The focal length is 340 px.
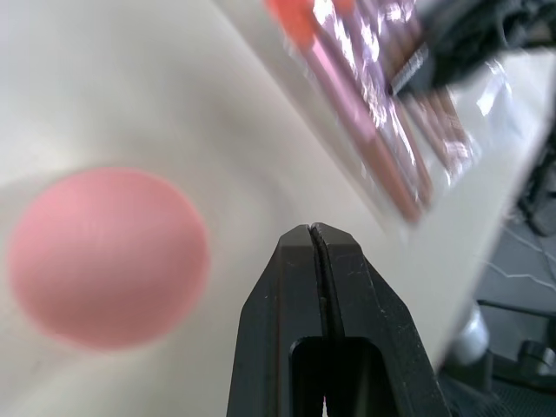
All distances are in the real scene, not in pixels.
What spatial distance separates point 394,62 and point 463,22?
0.027 m

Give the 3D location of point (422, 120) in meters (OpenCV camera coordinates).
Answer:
(0.063, -0.035, 0.145)

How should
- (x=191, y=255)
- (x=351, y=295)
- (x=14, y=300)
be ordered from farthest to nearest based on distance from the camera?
(x=191, y=255), (x=14, y=300), (x=351, y=295)

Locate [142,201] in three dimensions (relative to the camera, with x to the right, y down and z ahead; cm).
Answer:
(-4.5, 0.0, 11.6)

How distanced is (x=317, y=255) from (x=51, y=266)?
77 millimetres

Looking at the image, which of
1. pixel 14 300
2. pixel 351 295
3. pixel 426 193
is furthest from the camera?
pixel 426 193

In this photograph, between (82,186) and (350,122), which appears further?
(350,122)

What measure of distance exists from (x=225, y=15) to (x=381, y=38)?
3.04 inches

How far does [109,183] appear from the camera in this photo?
113 millimetres

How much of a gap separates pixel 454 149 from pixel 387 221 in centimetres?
4.6

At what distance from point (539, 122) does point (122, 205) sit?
35.1 centimetres

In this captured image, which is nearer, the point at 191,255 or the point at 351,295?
the point at 351,295

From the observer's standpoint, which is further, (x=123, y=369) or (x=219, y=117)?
(x=219, y=117)

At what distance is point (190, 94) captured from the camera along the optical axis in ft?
0.463

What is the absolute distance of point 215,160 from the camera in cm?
13.7

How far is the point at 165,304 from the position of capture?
10.8 centimetres

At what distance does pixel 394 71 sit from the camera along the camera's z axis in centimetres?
13.0

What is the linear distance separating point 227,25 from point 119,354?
143mm

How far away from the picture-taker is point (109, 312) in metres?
0.100

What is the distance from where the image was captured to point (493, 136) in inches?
10.00

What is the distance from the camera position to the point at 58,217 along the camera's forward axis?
0.335 feet

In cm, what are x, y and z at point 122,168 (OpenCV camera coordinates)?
(-5.2, -1.2, 11.8)

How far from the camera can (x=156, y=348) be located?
0.344 ft
